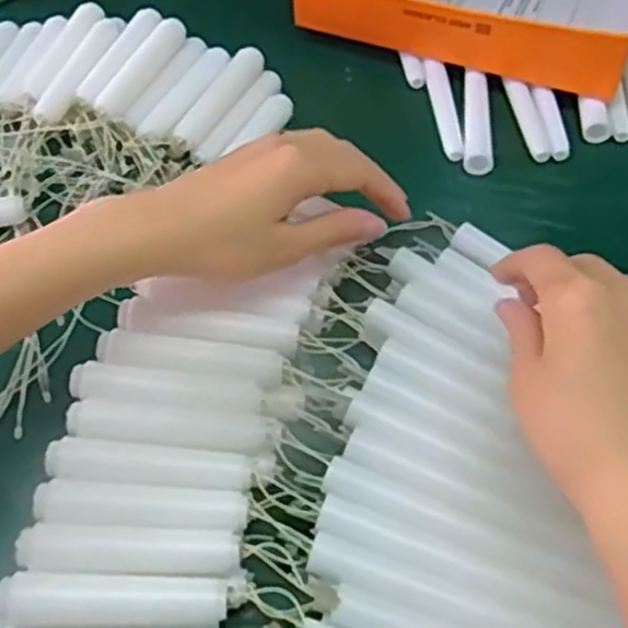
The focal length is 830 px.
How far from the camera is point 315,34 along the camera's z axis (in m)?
0.591

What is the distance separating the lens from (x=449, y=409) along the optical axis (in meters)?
0.387

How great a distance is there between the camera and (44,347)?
0.438m

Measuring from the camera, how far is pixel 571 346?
30.0 cm

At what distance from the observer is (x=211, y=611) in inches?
13.29

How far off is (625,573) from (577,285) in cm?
10.0

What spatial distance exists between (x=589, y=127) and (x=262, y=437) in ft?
0.997

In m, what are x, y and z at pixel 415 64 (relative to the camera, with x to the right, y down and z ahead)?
(0.071, -0.175, 0.569)

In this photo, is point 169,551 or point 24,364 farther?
point 24,364

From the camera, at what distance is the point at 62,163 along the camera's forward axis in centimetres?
50.4

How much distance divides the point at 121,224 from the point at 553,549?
23.0cm

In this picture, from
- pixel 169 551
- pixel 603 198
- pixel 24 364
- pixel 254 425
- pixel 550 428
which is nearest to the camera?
pixel 550 428

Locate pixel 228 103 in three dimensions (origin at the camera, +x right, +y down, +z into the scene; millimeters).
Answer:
(-56, -138, 530)

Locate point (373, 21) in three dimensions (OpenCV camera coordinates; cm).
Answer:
(4.1, -20.1, 55.8)

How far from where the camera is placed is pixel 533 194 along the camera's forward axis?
19.92 inches

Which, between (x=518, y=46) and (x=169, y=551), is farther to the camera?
(x=518, y=46)

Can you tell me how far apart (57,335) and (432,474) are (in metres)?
0.212

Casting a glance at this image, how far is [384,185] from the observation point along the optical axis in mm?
420

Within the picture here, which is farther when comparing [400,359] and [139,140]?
[139,140]

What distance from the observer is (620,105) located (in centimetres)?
53.4

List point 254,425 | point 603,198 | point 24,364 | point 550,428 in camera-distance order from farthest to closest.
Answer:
point 603,198 → point 24,364 → point 254,425 → point 550,428

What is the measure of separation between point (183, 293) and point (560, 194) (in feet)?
0.795

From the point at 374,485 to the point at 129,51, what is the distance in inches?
12.92
